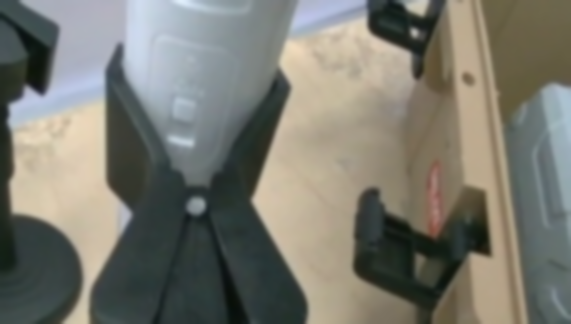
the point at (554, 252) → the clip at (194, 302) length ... 351 millimeters
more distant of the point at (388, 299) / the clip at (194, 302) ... the point at (388, 299)
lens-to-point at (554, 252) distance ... 428 millimeters
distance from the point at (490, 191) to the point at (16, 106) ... 422 millimeters
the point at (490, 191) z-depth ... 388 millimeters
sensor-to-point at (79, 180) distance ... 560 millimeters
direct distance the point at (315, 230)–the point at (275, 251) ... 452 millimeters
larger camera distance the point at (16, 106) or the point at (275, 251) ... the point at (16, 106)
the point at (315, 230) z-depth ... 581 millimeters
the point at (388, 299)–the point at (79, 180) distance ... 268 millimeters
